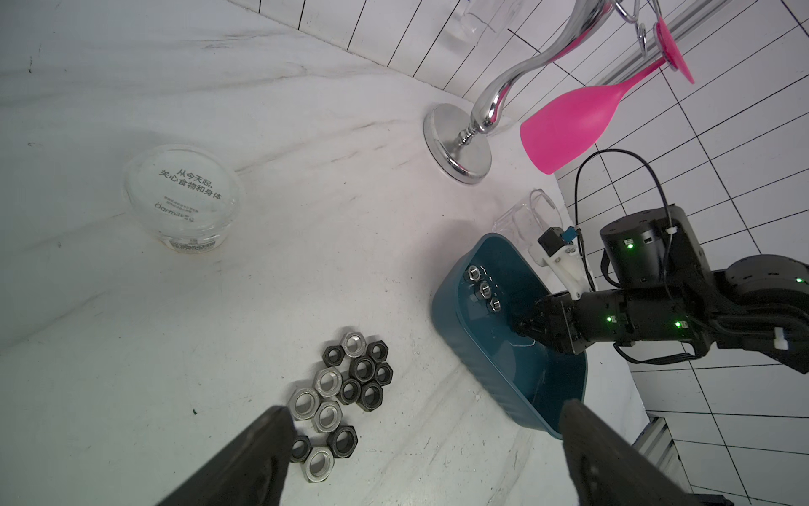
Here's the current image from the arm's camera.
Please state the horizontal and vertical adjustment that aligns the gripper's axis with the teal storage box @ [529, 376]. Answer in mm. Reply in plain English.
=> The sideways and vertical offset from the gripper's axis to the teal storage box @ [529, 376] is 165mm to the right and 255mm down.
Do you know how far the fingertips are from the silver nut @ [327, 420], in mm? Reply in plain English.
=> The Euclidean distance from the gripper fingertips to the silver nut @ [327, 420] is 208mm.
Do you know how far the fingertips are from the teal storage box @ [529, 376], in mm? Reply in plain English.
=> The Euclidean distance from the gripper fingertips to the teal storage box @ [529, 376] is 386mm.
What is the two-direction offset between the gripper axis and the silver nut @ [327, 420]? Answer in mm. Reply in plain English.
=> Aligning the claw with the silver nut @ [327, 420] in gripper coordinates takes 84mm to the left and 158mm down.
